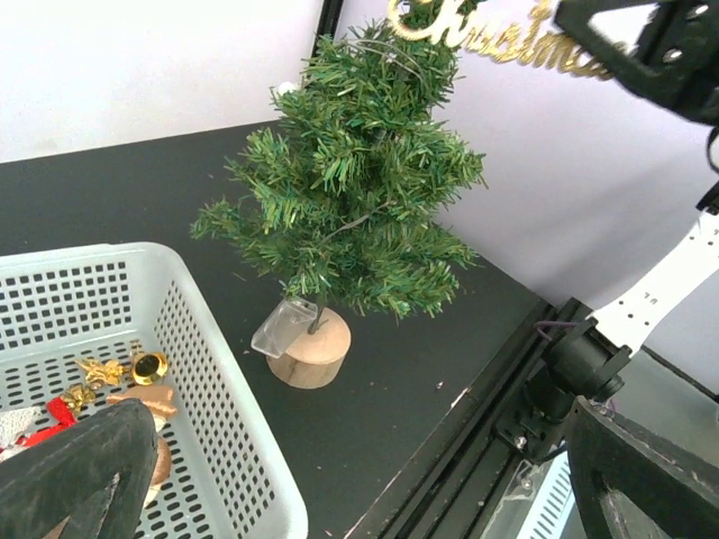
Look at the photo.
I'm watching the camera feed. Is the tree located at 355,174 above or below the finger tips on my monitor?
The tree located at 355,174 appears above the finger tips in the image.
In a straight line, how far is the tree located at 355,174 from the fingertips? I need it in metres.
About 0.250 metres from the tree located at 355,174.
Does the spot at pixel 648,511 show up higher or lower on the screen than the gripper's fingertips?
The spot at pixel 648,511 is lower in the photo.
